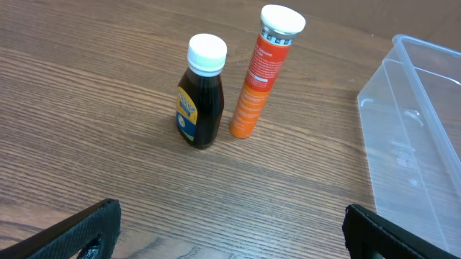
Question: For the container at (410, 93) to be kept by the crop, which half of the frame should be trimmed off, right or left?
Answer: left

Question: Calling sorted(objects, key=lambda o: o.y) on pixel coordinates with y pointing down, which is first, the white cap at (207, 52) or the dark bottle at (200, 97)?
Answer: the white cap

Question: If you rotated this photo by 180 degrees, would the white cap at (207, 52) be the higher of the two, compared with the dark bottle at (200, 97)?
Answer: no

